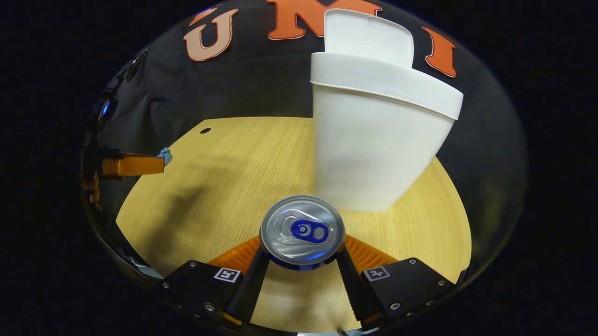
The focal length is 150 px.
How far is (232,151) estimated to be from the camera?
0.330 metres

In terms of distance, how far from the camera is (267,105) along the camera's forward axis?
0.496 meters

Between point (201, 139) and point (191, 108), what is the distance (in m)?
0.275

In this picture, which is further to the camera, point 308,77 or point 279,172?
point 308,77

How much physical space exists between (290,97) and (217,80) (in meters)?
0.318

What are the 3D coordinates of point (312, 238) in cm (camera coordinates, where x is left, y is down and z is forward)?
(-0.9, 5.4, 9.7)

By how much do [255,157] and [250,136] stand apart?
10.4 centimetres

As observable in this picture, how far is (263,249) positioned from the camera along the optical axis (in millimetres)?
97

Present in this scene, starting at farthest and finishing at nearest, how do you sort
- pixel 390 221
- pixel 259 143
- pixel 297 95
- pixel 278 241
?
pixel 297 95 > pixel 259 143 > pixel 390 221 > pixel 278 241

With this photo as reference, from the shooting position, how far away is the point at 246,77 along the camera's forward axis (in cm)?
39.9

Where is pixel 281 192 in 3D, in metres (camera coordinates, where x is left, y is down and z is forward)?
(0.031, 0.038, 0.241)

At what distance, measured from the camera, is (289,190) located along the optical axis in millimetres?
242

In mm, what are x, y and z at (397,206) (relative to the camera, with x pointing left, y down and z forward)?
(-190, 77, 238)

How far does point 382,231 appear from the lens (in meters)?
0.200

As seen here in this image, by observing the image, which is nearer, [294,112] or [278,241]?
[278,241]

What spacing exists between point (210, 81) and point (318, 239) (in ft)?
2.218

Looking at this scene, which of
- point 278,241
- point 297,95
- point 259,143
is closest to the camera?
point 278,241

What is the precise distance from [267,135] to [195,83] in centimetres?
47.0

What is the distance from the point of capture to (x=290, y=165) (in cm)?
28.9

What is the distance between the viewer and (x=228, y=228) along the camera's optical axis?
0.191 metres

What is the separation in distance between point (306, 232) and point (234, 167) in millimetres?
243

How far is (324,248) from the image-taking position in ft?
0.304

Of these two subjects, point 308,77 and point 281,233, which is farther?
point 308,77
